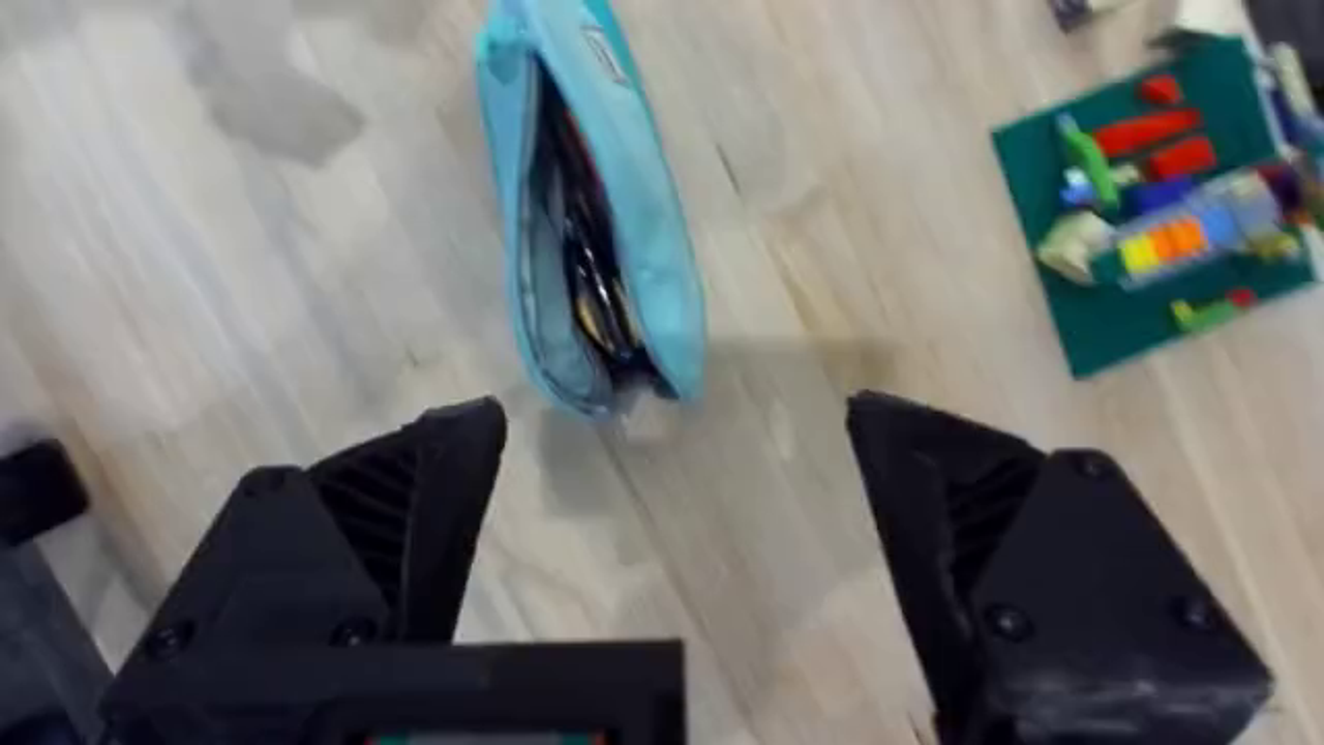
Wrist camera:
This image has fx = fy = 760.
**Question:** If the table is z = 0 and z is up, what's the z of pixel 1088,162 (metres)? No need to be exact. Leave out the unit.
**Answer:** 0.03

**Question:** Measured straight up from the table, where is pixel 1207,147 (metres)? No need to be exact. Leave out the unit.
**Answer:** 0.02

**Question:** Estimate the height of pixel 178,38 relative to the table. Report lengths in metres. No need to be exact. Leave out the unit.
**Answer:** 0.00

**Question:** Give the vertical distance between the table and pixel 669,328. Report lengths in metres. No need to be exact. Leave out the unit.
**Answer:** 0.08

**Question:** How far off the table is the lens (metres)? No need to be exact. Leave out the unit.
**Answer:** 0.44

